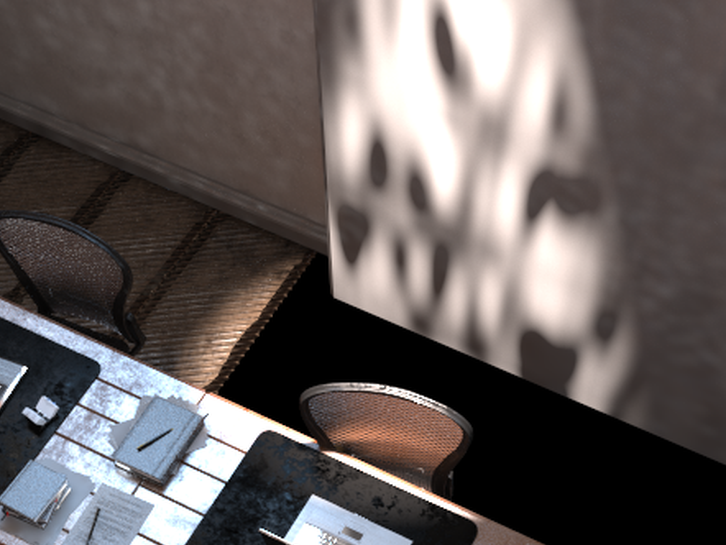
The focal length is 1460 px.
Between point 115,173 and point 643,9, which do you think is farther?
point 115,173

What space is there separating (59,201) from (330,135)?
1843mm

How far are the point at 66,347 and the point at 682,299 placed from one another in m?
2.21

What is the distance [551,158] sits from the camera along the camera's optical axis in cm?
490

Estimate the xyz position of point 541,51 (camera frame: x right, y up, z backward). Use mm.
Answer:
(552, 680, -4573)

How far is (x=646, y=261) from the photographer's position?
16.5 feet

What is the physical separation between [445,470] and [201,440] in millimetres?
860

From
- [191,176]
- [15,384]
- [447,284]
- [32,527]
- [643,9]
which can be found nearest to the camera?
[643,9]

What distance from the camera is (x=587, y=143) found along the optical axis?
4.76m

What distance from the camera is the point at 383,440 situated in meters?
4.99

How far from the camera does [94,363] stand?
17.3 feet

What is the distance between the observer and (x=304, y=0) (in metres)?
5.47

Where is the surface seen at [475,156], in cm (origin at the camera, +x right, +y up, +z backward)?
(39, 40, -509)

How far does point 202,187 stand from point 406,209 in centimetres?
144

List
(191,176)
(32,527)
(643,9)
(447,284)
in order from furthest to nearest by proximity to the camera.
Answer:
(191,176) → (447,284) → (32,527) → (643,9)

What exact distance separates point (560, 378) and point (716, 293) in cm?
99

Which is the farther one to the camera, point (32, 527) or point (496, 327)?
point (496, 327)

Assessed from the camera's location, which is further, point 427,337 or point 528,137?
point 427,337

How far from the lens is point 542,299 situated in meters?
5.48

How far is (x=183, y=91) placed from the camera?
20.5ft

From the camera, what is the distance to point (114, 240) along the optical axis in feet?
21.6

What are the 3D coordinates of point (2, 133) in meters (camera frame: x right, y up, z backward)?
(-1.71, 0.65, -7.01)

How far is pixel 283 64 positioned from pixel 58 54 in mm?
1270
